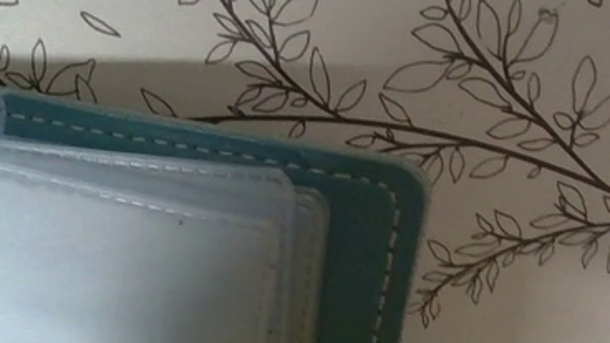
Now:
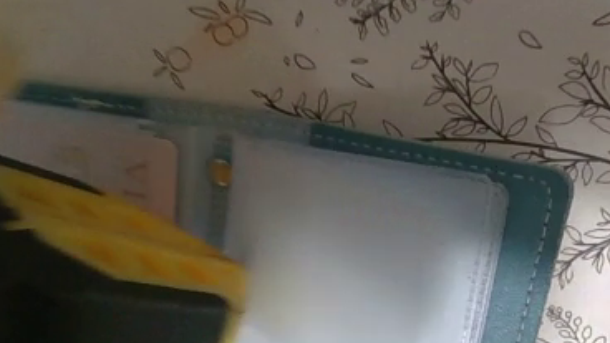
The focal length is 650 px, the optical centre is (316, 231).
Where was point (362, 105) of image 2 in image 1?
[104, 65]
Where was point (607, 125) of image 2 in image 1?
[484, 91]
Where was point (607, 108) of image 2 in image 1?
[484, 66]
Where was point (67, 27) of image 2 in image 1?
out of view
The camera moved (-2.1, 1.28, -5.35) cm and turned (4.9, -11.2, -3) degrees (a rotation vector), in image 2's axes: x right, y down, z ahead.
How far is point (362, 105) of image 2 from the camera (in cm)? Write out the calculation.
In image 1: (104, 65)
Lens distortion: small
Corrected for the turn = (104, 65) rotated by (-4.9, 11.2, 3) degrees = (247, 122)
Parallax in x = 247 − 362 = -115 px
Pixels from centre = 247 − 316 = -69 px
Depth = (focal length × move right − pixels from centre × move ahead) / parallax = (650 × (-2.1) − (-69) × (-5.35)) / (-115) = (-1365 − 369.15) / (-115) = -1734.15 / (-115) = 15.1 cm
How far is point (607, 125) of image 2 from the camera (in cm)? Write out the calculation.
In image 1: (484, 91)
Lens distortion: small
Corrected for the turn = (484, 91) rotated by (-4.9, 11.2, 3) degrees = (631, 153)
Parallax in y = 153 − 125 = 28 px
Pixels from centre = 153 − 231 = -78 px
Depth = (focal length × move down − pixels from centre × move ahead) / parallax = (650 × 1.28 − (-78) × (-5.35)) / 28 = (832 − 417.3) / 28 = 414.7 / 28 = 14.8 cm
